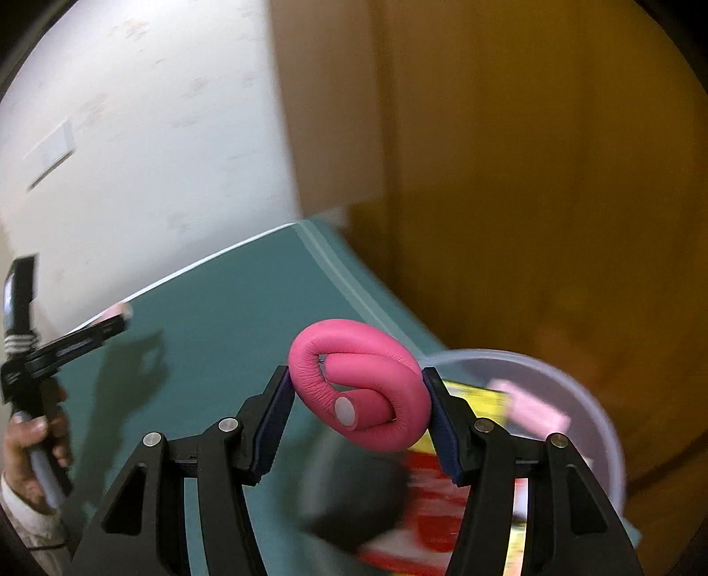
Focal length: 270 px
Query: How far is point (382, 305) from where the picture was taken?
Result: 30.8 centimeters
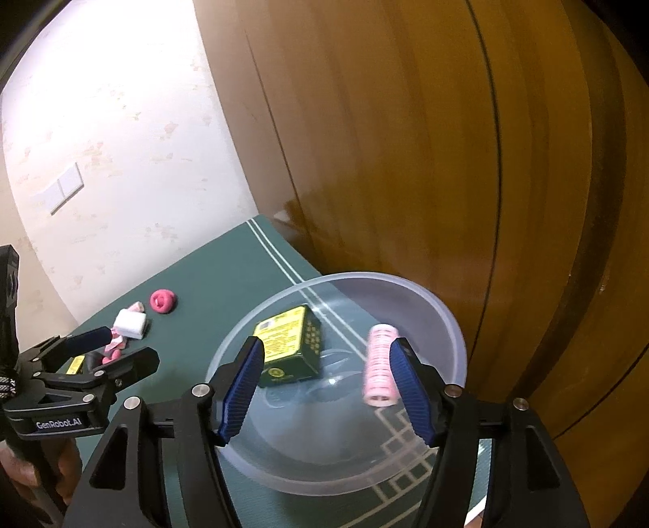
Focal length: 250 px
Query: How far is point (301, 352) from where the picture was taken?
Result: 20.9 centimeters
